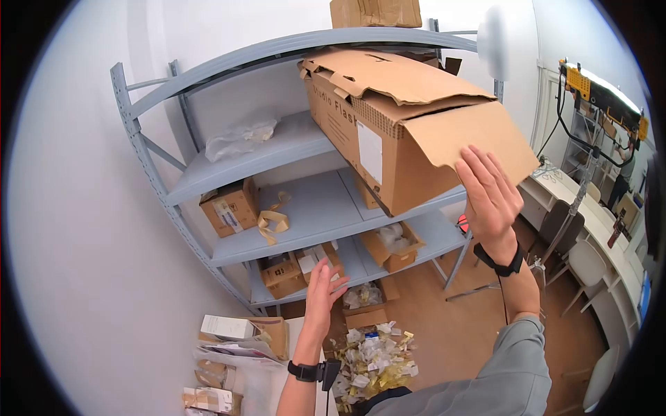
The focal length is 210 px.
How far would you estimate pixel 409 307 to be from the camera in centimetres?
155.0

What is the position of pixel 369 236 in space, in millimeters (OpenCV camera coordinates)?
(187, 161, 1141)

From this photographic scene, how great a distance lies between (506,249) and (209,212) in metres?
1.00

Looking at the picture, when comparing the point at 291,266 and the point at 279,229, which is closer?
the point at 279,229

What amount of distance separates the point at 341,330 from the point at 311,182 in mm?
1098

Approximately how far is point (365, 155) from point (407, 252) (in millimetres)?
796

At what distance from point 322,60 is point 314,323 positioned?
59.2cm

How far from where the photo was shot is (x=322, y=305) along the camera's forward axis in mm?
340

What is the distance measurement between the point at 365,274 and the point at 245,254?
653 mm

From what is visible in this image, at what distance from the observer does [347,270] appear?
119.0 centimetres

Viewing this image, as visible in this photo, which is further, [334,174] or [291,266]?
[334,174]

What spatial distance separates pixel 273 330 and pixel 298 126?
2.801 ft

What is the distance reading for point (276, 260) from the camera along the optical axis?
114.3 cm

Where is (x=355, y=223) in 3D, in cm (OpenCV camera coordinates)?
(8.4, 6.8, 89.4)

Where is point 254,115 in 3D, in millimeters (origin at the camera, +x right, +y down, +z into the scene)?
(-370, -422, 873)

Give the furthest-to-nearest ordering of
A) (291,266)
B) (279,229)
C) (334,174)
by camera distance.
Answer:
(334,174), (291,266), (279,229)

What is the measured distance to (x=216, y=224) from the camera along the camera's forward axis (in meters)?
0.87

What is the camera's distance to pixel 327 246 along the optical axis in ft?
3.75

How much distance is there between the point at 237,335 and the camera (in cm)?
68.1

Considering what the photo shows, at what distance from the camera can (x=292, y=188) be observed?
1.15 metres

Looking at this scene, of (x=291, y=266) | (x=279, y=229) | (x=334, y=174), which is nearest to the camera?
(x=279, y=229)

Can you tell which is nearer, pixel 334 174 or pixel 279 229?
pixel 279 229

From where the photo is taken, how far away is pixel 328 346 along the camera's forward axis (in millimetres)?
1367
